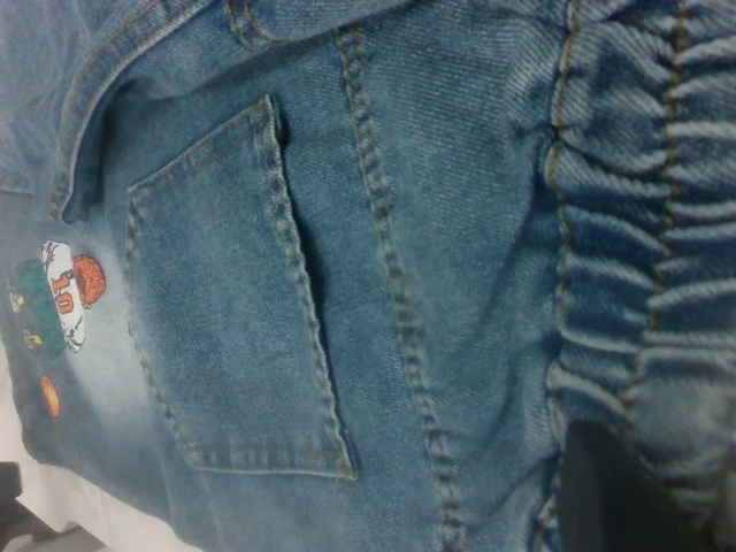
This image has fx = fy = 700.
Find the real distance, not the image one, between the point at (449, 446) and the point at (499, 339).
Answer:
3.7 cm
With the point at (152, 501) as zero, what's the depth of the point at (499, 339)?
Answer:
-19.8 cm
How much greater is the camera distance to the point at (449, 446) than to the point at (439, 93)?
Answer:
2.8 cm
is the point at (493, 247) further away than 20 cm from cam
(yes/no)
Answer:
no
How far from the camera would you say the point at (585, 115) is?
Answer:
12.6 cm
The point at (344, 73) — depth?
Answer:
17.6 cm
